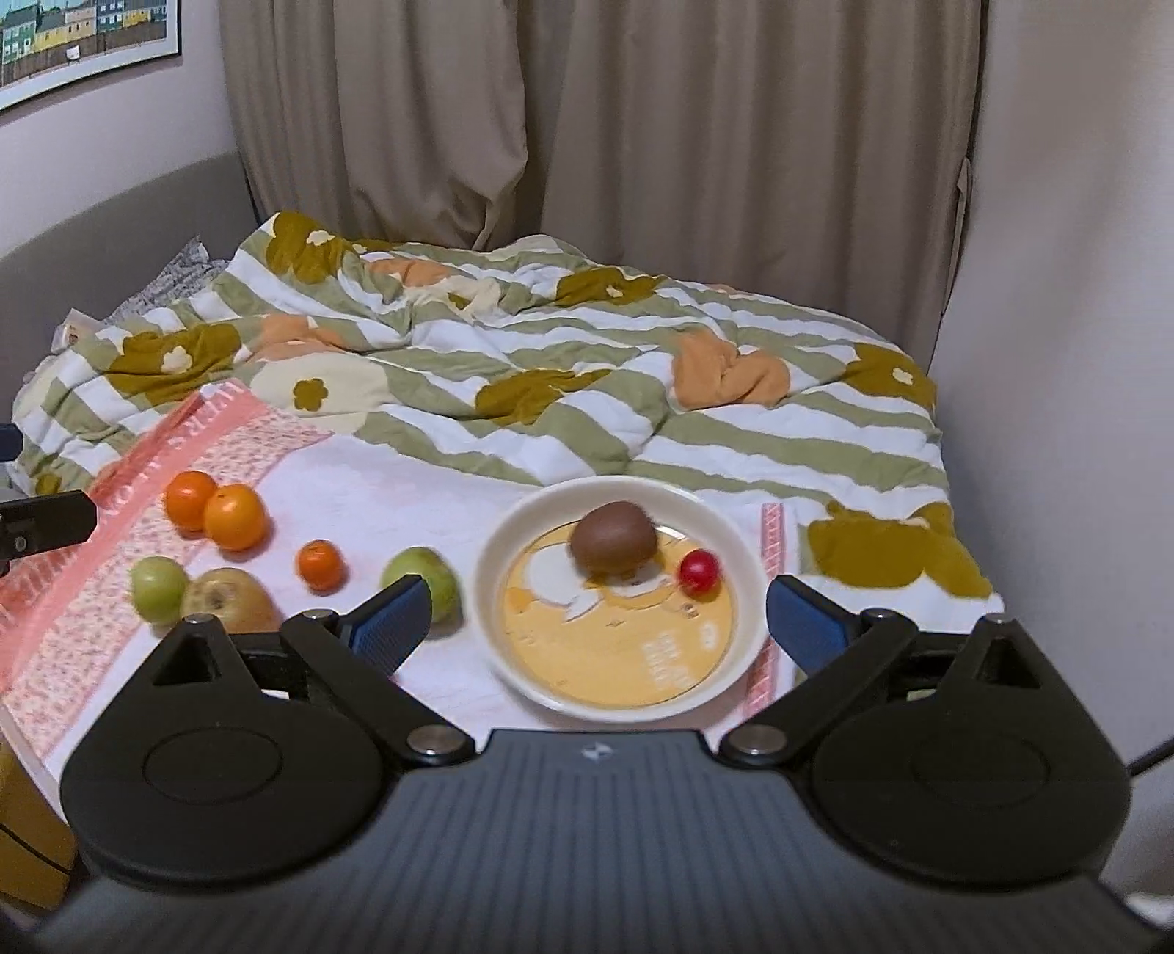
is the small red cherry tomato near (698, 571) over 2 cm wide
A) Yes
B) No
Answer: A
Does the brown kiwi near (613, 547) measure less than 10 cm from side to side?
A) Yes
B) No
Answer: A
depth of the yellowish-brown fruit near (223, 599)
A) 60.5 cm
B) 261.4 cm
C) 125.7 cm
D) 29.1 cm
Answer: D
what depth is the white towel near (382, 500) at
A) 326.9 cm
B) 44.7 cm
C) 168.4 cm
D) 86.8 cm
Answer: B
How far is the bowl near (507, 543) from where the picture was taken?
A) 39.0 cm
B) 26.0 cm
Answer: A
